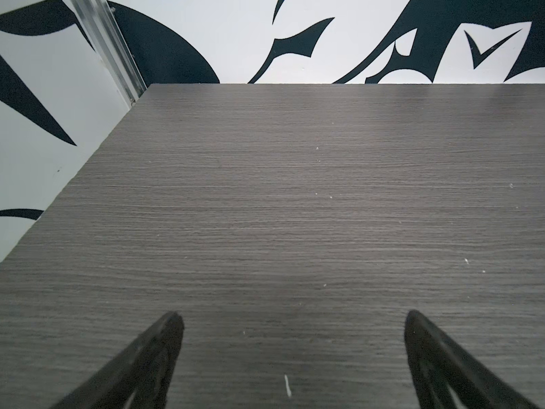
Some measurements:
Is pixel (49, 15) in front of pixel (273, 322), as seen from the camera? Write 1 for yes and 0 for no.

0

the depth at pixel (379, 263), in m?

0.181 m

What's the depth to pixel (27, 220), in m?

0.296 m

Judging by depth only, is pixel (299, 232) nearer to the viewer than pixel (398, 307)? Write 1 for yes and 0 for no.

0

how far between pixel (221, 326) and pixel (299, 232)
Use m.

0.091 m

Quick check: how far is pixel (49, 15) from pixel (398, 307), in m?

0.506 m

